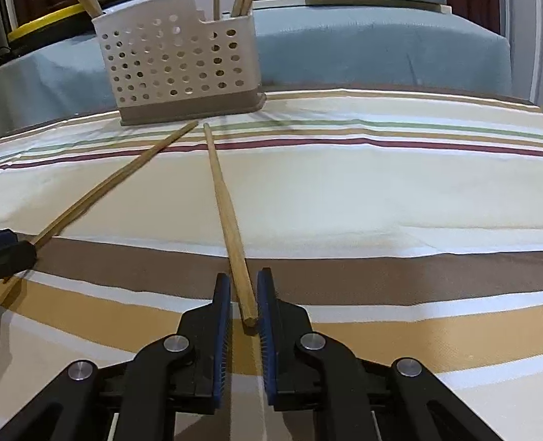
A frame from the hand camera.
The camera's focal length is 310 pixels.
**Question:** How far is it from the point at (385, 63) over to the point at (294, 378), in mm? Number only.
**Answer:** 515

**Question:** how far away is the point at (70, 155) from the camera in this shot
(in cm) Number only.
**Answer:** 29.9

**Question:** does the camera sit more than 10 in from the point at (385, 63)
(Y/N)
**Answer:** Y

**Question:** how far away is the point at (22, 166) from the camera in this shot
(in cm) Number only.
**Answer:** 30.4

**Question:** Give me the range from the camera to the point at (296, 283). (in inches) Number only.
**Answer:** 5.5

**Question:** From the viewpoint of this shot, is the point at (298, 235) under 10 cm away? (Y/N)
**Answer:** N

